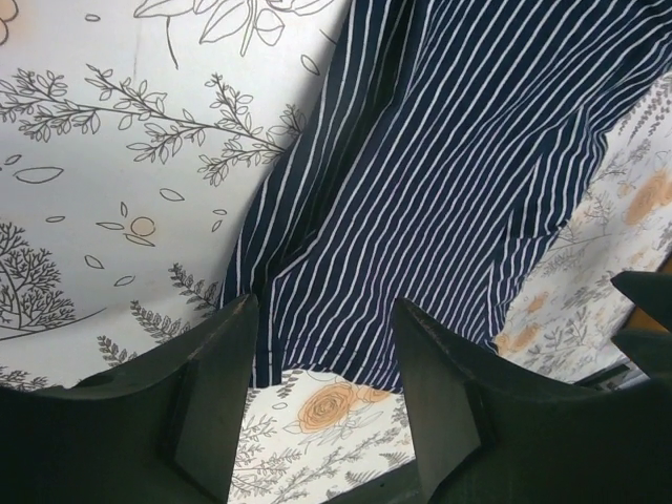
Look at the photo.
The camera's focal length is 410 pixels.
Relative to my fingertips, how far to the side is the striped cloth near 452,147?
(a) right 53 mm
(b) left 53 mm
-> (a) right 53 mm
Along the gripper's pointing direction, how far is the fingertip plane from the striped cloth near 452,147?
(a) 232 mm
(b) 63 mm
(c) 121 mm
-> (b) 63 mm
